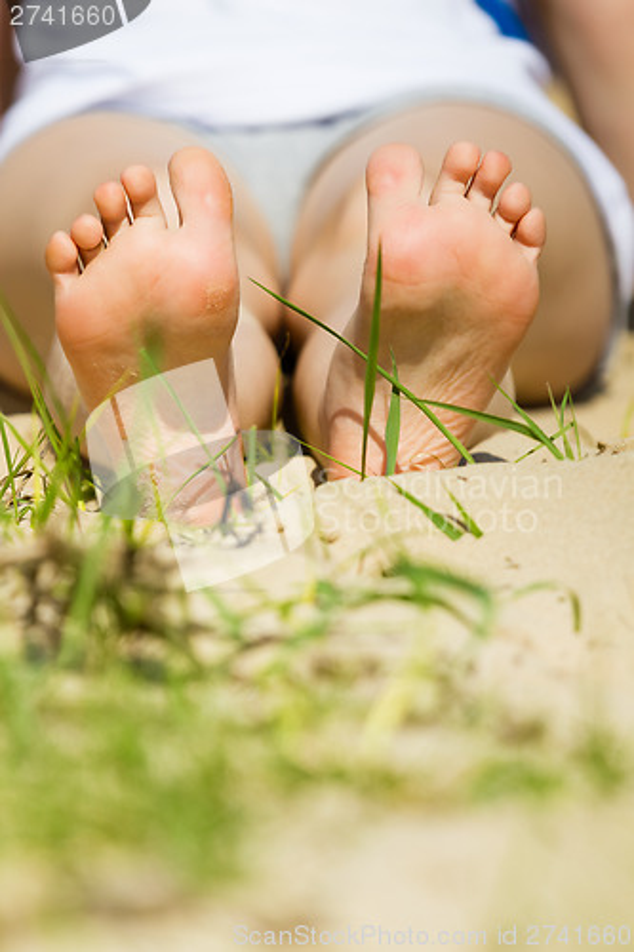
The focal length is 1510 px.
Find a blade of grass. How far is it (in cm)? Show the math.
Position in the image: (435, 404)
Edges: (252, 282), (560, 457)
Span in pixels = √((560 - 252)² + (457 - 282)²) = 354 px
Actual span ≈ 17.0 cm
Distance from the camera = focal length · actual span / span in pixels = 1510 · 17.0 / 354 = 72.5 cm
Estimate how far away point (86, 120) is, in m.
0.857
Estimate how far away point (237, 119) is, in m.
0.882
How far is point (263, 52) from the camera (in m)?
0.895
